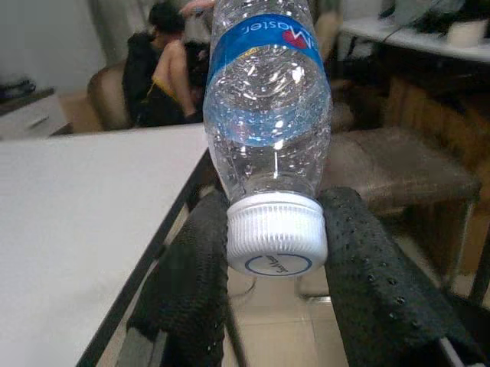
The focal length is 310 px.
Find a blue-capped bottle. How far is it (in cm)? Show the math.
Pixel: (268, 103)
Opposite edges: (209, 138), (328, 138)
Apparent size = 328 − 209 = 119 px
Real size ≈ 4.3 cm
Distance = focal length × real size ÷ apparent size = 310 × 4.3 ÷ 119 = 11.2 cm
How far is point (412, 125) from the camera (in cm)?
112.3
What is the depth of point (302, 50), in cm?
11.3
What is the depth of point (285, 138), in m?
0.099
